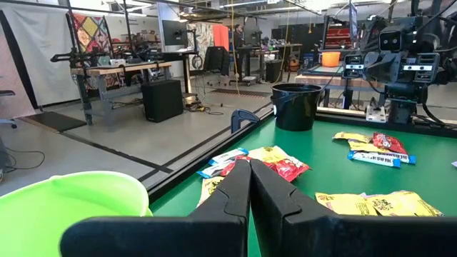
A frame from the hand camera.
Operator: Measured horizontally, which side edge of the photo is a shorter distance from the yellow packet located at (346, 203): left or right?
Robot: Right.
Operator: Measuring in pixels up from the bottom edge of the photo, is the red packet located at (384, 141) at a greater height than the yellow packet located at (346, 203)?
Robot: Yes.
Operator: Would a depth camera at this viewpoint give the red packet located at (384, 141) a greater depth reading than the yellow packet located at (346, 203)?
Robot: Yes.
